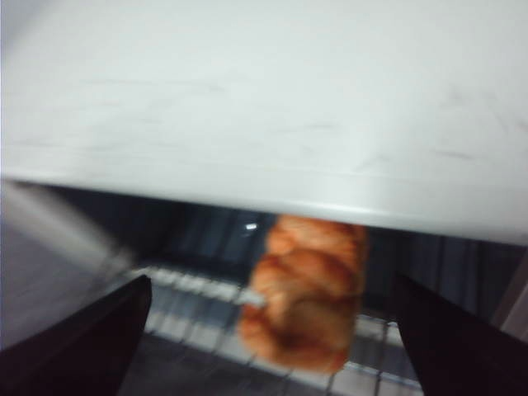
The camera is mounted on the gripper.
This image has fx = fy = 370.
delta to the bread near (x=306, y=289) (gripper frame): right: 1.6 centimeters, then down: 3.1 centimeters, then forward: 4.2 centimeters
